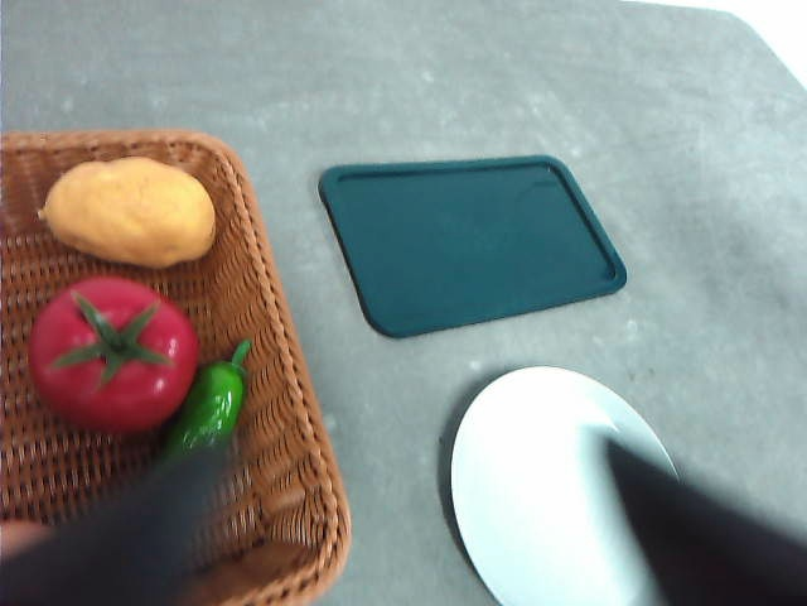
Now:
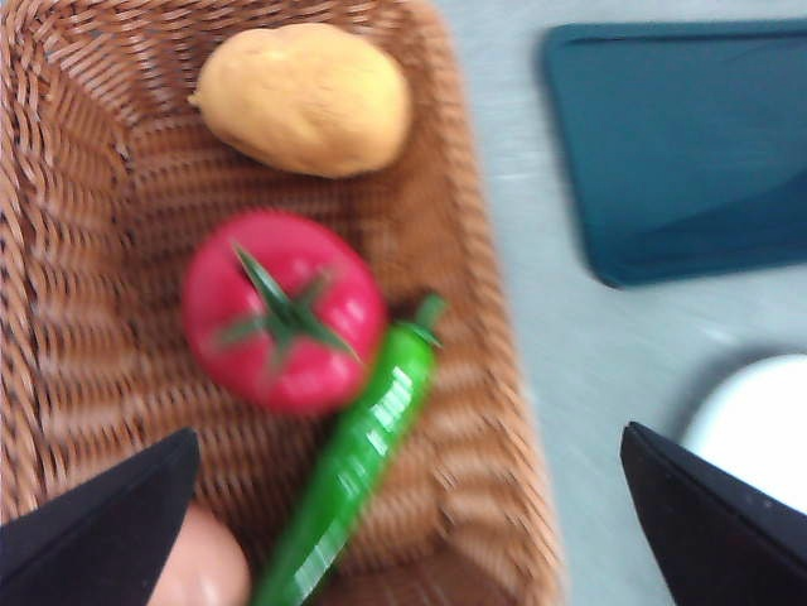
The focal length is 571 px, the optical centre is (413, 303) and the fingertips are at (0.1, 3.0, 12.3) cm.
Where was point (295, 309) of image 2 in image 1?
[124, 340]
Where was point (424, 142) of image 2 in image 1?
[230, 235]
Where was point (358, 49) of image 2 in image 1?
[172, 173]
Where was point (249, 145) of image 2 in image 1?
[85, 242]
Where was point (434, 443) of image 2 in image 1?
[256, 464]
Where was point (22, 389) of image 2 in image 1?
out of view
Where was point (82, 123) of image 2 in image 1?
out of view
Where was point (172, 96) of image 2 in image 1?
[22, 220]
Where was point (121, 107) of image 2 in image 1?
out of view
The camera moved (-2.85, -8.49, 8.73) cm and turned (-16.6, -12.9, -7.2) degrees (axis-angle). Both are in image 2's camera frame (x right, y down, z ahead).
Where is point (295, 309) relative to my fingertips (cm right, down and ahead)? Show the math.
Match in image 1: (124, 340)
Lens distortion: small
Corrected for the turn = (124, 340) rotated by (16.6, 12.9, 7.2) degrees = (273, 149)
Parallax in y = 149 - 309 = -160 px
Pixels from centre = 149 - 303 = -154 px
Depth = (focal length · move down - pixels from centre · move ahead) / parallax = (571 · (-8.49) - (-154) · 8.73) / (-160) = (-4847.79 - (-1344.42)) / (-160) = -3503.37 / (-160) = 21.9 cm
Right of the camera = (x - centre x) · depth / focal length = (295 - 413) · 21.9 / 571 = -4.5 cm
Down from the camera = (y - centre y) · depth / focal length = (309 - 303) · 21.9 / 571 = 0.2 cm
Offset = (right, down, depth) - fingertips = (-4.5, 0.2, 21.9) - (0.1, 3.0, 12.3) = (-4.6, -2.8, 9.6) cm
Between the fingers? no
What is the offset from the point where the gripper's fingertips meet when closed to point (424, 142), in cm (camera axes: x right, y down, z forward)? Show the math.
Match in image 1: (230, 235)
Lens distortion: small
Corrected for the turn = (230, 235) rotated by (16.6, 12.9, 7.2) degrees = (376, 47)
Parallax in y = 47 - 142 = -95 px
Pixels from centre = 47 - 303 = -256 px
Depth = (focal length · move down - pixels from centre · move ahead) / parallax = (571 · (-8.49) - (-256) · 8.73) / (-95) = (-4847.79 - (-2234.88)) / (-95) = -2612.91 / (-95) = 27.5 cm
Right of the camera = (x - centre x) · depth / focal length = (424 - 413) · 27.5 / 571 = 0.5 cm
Down from the camera = (y - centre y) · depth / focal length = (142 - 303) · 27.5 / 571 = -7.8 cm
Offset = (right, down, depth) - fingertips = (0.5, -7.8, 27.5) - (0.1, 3.0, 12.3) = (0.4, -10.8, 15.2) cm
Between the fingers? no
